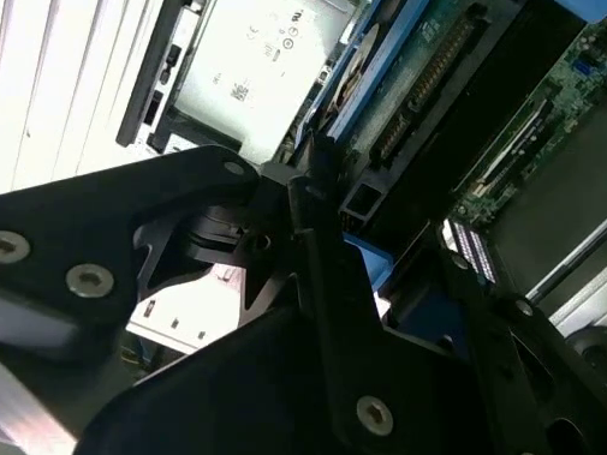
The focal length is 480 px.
If you stretched a string from pixel <376, 313> straight to the spot near <454, 66>, how long would it be in m? Digits only.
0.062
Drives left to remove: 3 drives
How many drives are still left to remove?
3 drives
From the camera, how far is the spot near <454, 66> in m? Digits only.
0.107
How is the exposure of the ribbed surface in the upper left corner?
Very bright, overexposed
How far does pixel <244, 25> sit from pixel <548, 384> in m? Digits only.
0.267
What's farther from the viewpoint: pixel <548, 384> or pixel <325, 23>?
pixel <325, 23>
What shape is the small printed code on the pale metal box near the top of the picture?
Square
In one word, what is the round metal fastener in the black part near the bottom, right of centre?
Screw
